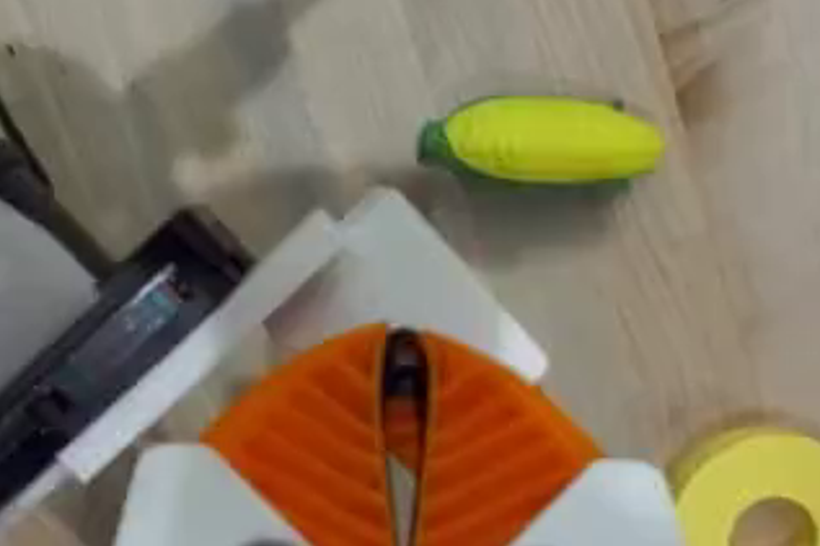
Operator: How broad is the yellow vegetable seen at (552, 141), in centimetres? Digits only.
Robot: 3
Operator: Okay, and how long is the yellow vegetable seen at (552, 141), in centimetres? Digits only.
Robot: 9
